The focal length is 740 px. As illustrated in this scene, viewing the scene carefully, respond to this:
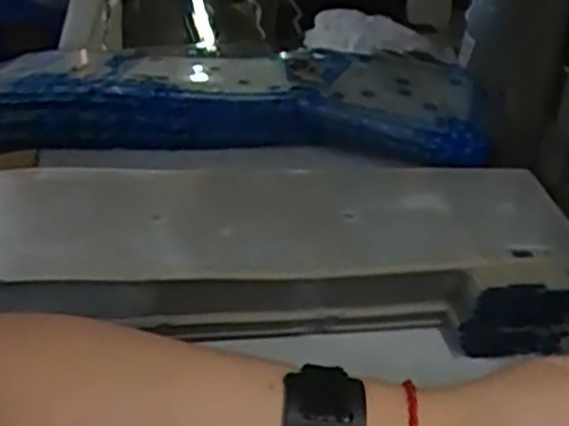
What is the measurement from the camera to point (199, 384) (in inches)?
13.13

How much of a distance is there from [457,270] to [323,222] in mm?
88

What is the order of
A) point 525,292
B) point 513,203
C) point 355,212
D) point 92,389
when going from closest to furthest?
1. point 92,389
2. point 525,292
3. point 355,212
4. point 513,203

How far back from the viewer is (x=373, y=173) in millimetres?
530

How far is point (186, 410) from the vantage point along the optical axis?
32.7cm

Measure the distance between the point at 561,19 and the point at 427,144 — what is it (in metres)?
0.138

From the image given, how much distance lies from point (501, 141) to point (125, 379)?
0.376 meters

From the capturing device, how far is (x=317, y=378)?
35.2cm

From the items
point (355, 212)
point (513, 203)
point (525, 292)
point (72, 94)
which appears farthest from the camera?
point (72, 94)

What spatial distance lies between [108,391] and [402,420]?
0.426 ft

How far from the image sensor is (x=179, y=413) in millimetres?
326

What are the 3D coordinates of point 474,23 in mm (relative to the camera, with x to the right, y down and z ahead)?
(196, -197, 777)

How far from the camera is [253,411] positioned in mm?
330

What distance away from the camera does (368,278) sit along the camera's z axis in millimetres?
450

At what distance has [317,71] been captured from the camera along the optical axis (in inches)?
27.35

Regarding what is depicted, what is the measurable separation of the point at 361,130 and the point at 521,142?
0.406ft

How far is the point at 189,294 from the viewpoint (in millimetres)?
440

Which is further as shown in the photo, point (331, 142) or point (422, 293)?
point (331, 142)

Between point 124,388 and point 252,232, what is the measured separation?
0.541 ft

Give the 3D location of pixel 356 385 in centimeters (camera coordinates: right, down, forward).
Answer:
(3.3, 8.0, 34.5)

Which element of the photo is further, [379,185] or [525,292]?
[379,185]

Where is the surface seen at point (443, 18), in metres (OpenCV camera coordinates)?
(0.218, -0.266, 1.028)

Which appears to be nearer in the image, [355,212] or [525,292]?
[525,292]
